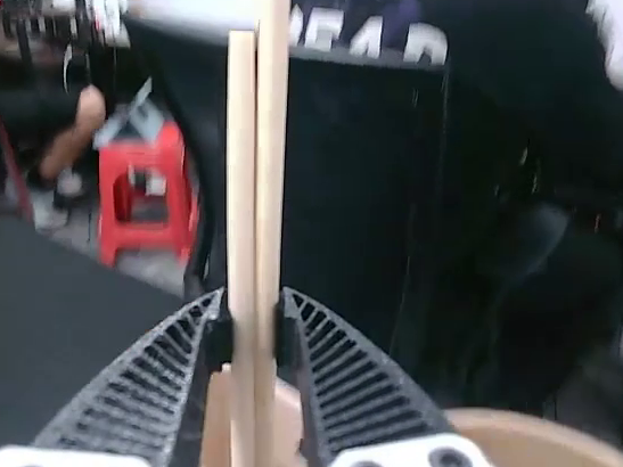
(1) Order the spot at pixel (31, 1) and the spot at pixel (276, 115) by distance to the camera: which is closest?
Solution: The spot at pixel (276, 115)
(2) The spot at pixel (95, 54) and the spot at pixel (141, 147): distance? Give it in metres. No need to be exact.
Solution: Approx. 0.6 meters
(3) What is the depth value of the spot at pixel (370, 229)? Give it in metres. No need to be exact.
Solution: Approx. 0.6 meters
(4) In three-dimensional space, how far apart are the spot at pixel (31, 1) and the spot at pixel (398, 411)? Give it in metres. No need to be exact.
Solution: Approx. 2.1 meters
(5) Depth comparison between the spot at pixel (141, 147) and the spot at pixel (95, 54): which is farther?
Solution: The spot at pixel (95, 54)
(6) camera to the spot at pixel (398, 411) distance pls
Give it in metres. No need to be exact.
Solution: Approx. 0.1 meters
